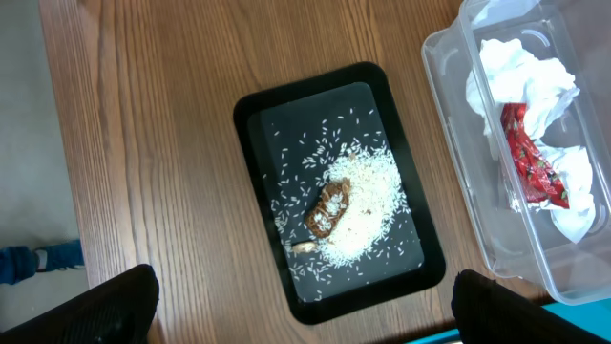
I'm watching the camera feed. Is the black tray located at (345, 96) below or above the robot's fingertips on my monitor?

above

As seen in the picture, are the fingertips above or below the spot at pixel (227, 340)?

above

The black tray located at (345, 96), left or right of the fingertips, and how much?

right: 4.9 cm

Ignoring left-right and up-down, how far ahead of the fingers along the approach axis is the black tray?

33.1 cm

